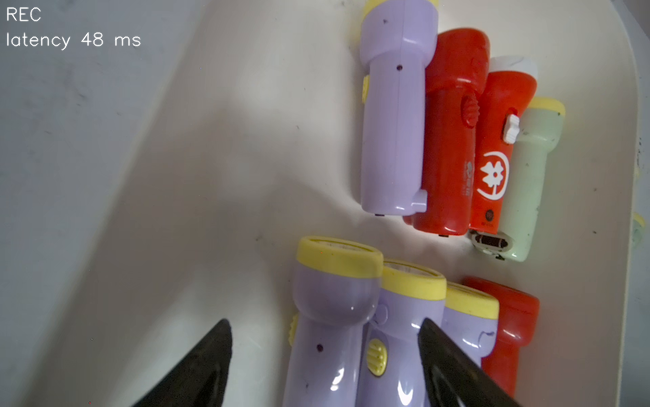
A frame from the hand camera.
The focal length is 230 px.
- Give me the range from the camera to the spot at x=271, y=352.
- The spot at x=271, y=352 is at a depth of 12.9 cm.
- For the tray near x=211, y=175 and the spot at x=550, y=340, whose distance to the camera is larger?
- Comparing the spot at x=550, y=340 and the tray near x=211, y=175, the more distant object is the spot at x=550, y=340.
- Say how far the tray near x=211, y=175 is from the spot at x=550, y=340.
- The distance separating the tray near x=211, y=175 and the spot at x=550, y=340 is roughly 24.0 cm.
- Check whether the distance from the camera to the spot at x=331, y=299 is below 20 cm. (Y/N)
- Y
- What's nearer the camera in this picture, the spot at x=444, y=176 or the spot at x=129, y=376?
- The spot at x=444, y=176 and the spot at x=129, y=376 differ in depth, and the closer of them is the spot at x=129, y=376.
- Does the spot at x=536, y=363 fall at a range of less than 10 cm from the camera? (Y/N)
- N
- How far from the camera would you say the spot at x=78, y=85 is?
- The spot at x=78, y=85 is at a depth of 10.3 cm.
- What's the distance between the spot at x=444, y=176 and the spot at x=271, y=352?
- A string stretched from the spot at x=444, y=176 to the spot at x=271, y=352 would measure 14.1 cm.
